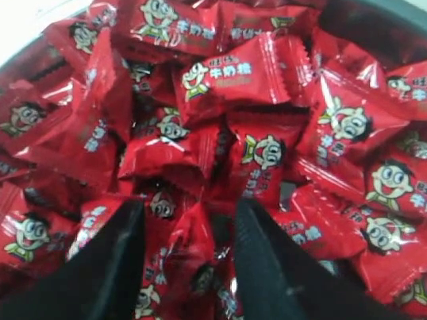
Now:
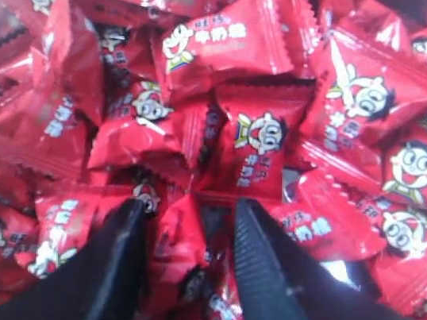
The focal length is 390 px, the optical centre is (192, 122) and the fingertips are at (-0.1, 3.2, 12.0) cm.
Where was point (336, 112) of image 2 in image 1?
[325, 135]
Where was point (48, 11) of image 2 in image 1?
[90, 50]
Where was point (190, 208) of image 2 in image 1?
[201, 214]
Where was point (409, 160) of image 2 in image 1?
[386, 175]
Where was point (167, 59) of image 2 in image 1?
[186, 89]
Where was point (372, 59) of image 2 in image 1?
[354, 94]
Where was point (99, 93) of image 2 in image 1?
[129, 116]
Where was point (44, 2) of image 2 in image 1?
[85, 43]
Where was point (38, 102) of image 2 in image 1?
[79, 123]
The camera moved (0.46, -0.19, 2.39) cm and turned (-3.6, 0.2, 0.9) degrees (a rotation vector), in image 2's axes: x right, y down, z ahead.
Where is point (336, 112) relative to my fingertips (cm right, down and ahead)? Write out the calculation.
Match in image 1: (325, 135)
Lens distortion: small
Without the rotation = (325, 135) rotated by (3.6, -0.2, -0.9) degrees = (323, 108)
Shift in x = 323 - 336 = -13 px
Pixels from centre = 323 - 192 = 131 px
Depth = (focal length * move right - pixels from centre * move ahead) / shift = (390 * 0.46 - 131 * 2.39) / (-13) = (179.4 - 313.09) / (-13) = -133.69 / (-13) = 10.3 cm
Right of the camera = (x - centre x) * depth / focal length = (336 - 192) * 10.3 / 390 = 3.8 cm
Down from the camera = (y - centre y) * depth / focal length = (112 - 122) * 10.3 / 390 = -0.3 cm
From the fingertips = (right, down, depth) - fingertips = (3.8, -0.3, 10.3) - (-0.1, 3.2, 12.0) = (3.9, -3.5, -1.7) cm
If I closed now, would that point be between the fingertips? no
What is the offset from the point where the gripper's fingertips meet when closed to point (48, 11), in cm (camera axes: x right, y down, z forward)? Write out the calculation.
Match in image 1: (90, 50)
Lens distortion: small
Without the rotation = (90, 50) rotated by (3.6, -0.2, -0.9) degrees = (86, 26)
Shift in x = 86 - 48 = 38 px
Pixels from centre = 86 - 192 = -106 px
Depth = (focal length * move right - pixels from centre * move ahead) / shift = (390 * 0.46 - (-106) * 2.39) / 38 = (179.4 - (-253.34)) / 38 = 432.74 / 38 = 11.4 cm
Right of the camera = (x - centre x) * depth / focal length = (48 - 192) * 11.4 / 390 = -4.2 cm
Down from the camera = (y - centre y) * depth / focal length = (11 - 122) * 11.4 / 390 = -3.2 cm
From the fingertips = (right, down, depth) - fingertips = (-4.2, -3.2, 11.4) - (-0.1, 3.2, 12.0) = (-4.1, -6.4, -0.6) cm
If I closed now, would that point be between the fingertips? no
